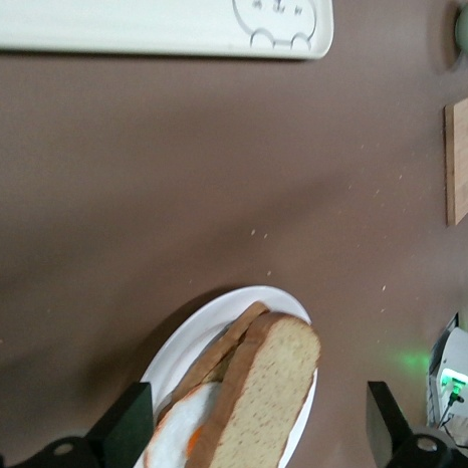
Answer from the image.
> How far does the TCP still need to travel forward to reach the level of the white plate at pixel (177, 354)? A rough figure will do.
5 in
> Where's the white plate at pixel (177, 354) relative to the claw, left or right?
left
